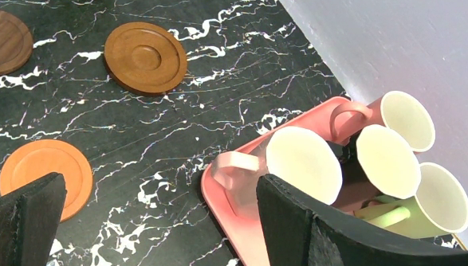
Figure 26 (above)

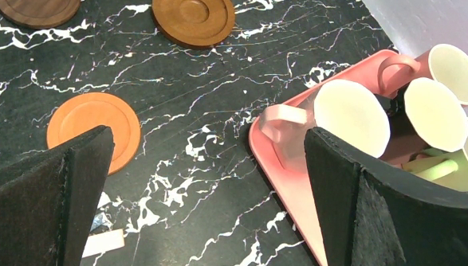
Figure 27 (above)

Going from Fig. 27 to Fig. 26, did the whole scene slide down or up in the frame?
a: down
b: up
a
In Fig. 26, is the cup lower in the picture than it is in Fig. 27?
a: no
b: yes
b
